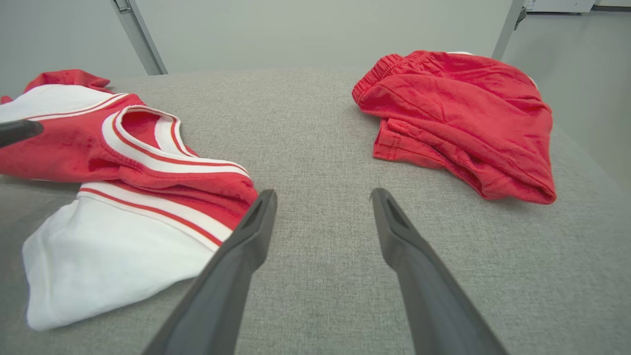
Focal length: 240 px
Quick one: depth of the spot at (344, 254)? Answer: ~6.3 inches
Quick one: depth of the spot at (528, 292)? Answer: ~5.4 inches
Quick one: depth of the spot at (193, 267)? Answer: ~5.9 inches
Quick one: depth of the spot at (76, 180)? Answer: ~7.6 inches
Quick one: depth of the spot at (493, 215)? Answer: ~6.7 inches
Quick one: depth of the spot at (309, 14)? Answer: ~23.2 inches
The spot at (107, 22) is how far from the camera? Answer: ~25.0 inches
